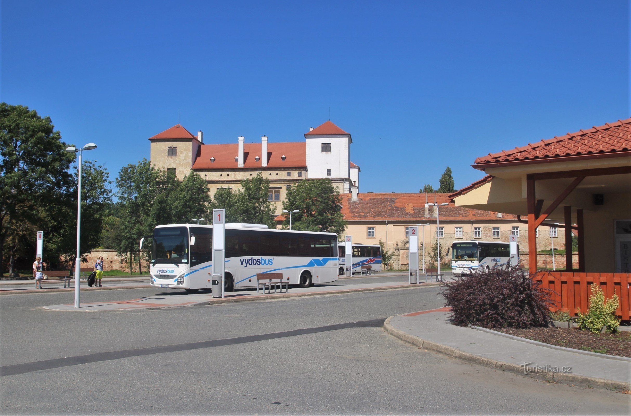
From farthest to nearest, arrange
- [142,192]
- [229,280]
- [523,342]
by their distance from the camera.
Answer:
[142,192]
[229,280]
[523,342]

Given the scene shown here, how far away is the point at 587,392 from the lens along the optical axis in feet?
21.3

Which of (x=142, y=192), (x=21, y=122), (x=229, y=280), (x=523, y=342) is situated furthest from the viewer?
(x=142, y=192)

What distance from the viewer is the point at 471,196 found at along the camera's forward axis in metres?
14.8

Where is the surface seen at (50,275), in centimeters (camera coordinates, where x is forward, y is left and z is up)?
(2909, 1500, -383)

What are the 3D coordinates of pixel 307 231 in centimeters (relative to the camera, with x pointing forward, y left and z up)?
(2820, 44, -130)

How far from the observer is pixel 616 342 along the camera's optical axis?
895cm

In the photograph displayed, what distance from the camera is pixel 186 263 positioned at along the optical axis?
21578 mm

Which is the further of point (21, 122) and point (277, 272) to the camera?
point (21, 122)

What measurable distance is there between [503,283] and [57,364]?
8.60 meters

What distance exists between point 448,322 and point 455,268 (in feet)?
108

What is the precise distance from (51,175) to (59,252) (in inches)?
485

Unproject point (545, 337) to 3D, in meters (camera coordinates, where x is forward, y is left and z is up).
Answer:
(9.59, -4.28, -2.42)

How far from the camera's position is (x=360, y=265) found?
5350 centimetres

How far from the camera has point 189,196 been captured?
64.4 metres

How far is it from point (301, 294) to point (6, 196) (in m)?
28.8

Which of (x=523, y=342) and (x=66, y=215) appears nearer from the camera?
(x=523, y=342)

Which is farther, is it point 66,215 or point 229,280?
point 66,215

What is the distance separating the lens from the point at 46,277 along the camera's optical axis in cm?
3975

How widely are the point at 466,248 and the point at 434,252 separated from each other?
24.7 meters

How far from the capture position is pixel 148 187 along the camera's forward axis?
206ft

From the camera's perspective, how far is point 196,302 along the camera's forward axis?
18.4 metres

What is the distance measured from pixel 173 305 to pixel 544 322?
11.7 meters
